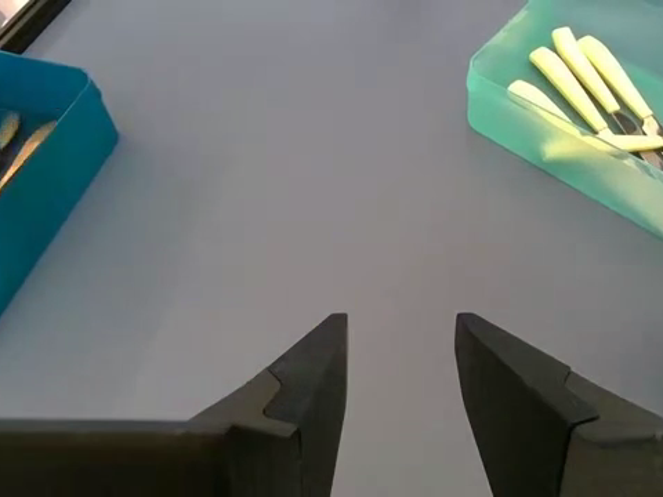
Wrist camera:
Operator: How distant is the surface at <264, 392> from the surface at <489, 329> (centimeters)? Use a full sentence.
Robot: As the crow flies, the surface at <489, 329> to the surface at <264, 392> is 5.2 centimeters.
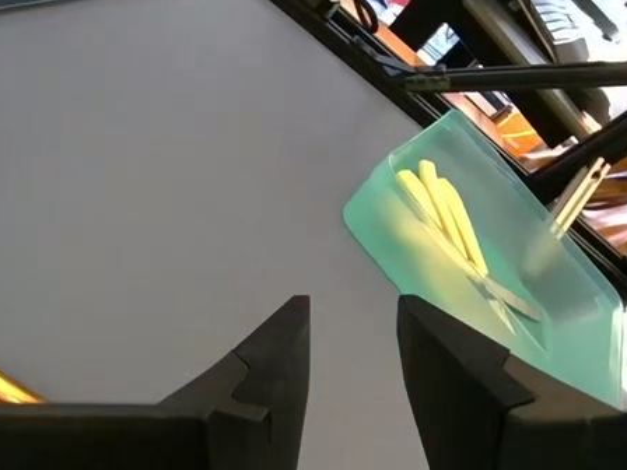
Operator: How distant is the surface at <56, 395> from the surface at <557, 385> (centimeters)? Use a full sentence.
Robot: As the crow flies, the surface at <557, 385> to the surface at <56, 395> is 21.1 centimeters.
